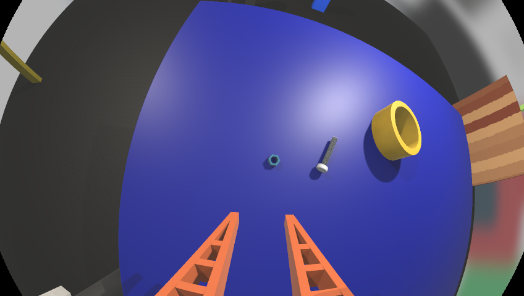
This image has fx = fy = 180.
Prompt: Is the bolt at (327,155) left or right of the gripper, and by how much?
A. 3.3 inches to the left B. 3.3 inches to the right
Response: B.

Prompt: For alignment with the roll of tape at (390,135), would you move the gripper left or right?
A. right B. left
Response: A.

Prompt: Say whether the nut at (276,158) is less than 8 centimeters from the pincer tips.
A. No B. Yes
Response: A.

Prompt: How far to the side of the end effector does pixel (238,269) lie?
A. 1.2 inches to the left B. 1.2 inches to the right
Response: A.

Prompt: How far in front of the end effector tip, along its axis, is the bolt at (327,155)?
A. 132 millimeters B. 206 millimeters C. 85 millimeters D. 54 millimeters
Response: A.

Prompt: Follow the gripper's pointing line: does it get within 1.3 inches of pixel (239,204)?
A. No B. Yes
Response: A.

